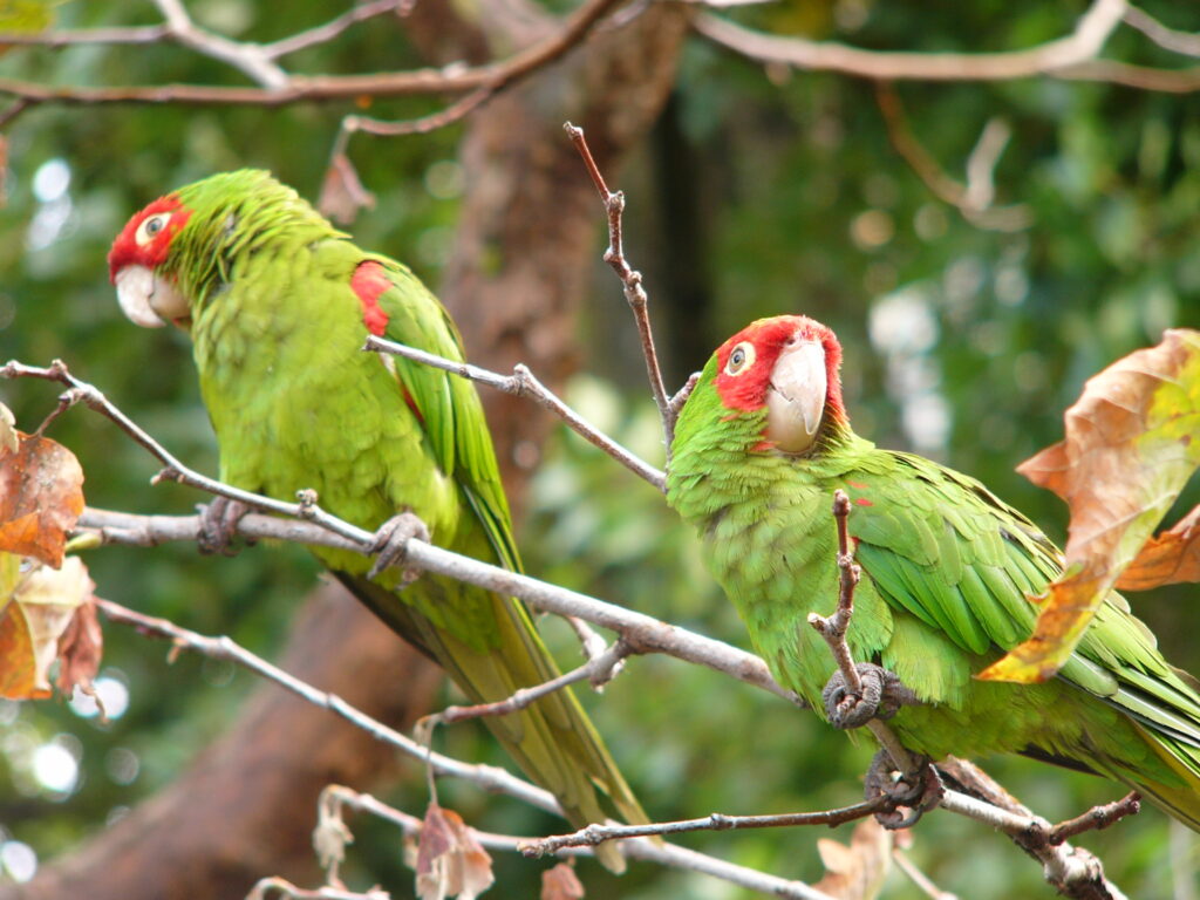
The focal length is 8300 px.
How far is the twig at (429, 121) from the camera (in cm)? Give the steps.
Edge pixels: (340, 129), (490, 99)
Actual size ≈ 5.6 cm
Size in pixels = √((490 − 340)² + (129 − 99)²) = 153 px
Depth = focal length × actual size ÷ size in pixels = 8300 × 5.6 ÷ 153 = 303.8 cm
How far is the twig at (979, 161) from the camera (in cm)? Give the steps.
Edge pixels: (874, 85), (1030, 223)
Actual size ≈ 8.8 cm
Size in pixels = √((1030 − 874)² + (223 − 85)²) = 208 px
Depth = focal length × actual size ÷ size in pixels = 8300 × 8.8 ÷ 208 = 351.2 cm
